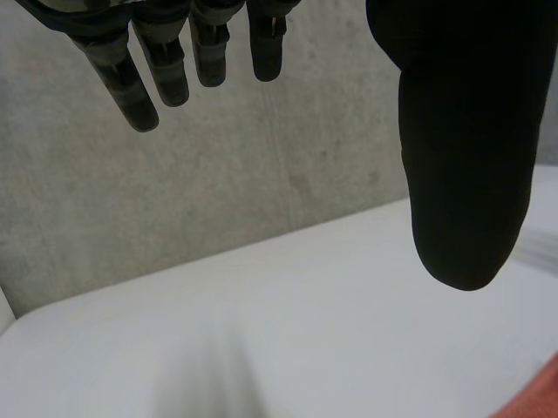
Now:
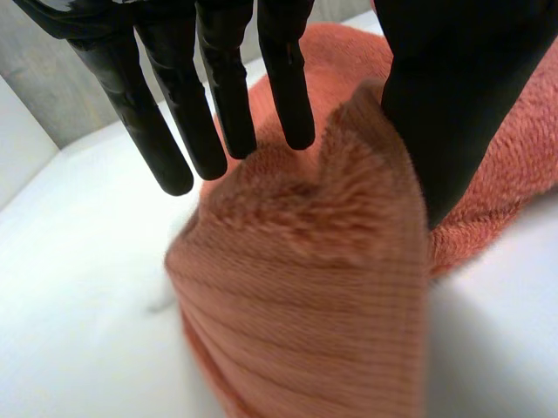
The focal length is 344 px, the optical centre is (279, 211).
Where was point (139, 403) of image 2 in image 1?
out of view
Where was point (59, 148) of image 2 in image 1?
[16, 317]
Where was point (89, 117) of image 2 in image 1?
[57, 287]
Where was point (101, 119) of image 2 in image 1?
[68, 290]
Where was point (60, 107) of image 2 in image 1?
[30, 276]
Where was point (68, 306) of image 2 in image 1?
out of view
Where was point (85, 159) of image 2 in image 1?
[40, 352]
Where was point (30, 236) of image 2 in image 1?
out of view
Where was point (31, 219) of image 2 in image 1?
out of view
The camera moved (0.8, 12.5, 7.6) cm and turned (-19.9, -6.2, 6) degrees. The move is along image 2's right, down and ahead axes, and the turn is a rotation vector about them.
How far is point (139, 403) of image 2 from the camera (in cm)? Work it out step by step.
Match in image 1: out of view, so can't triangulate
Depth by eye ≈ 14.3 cm
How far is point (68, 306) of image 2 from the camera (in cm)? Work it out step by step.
Match in image 1: out of view, so can't triangulate
Depth by eye ≈ 20.8 cm
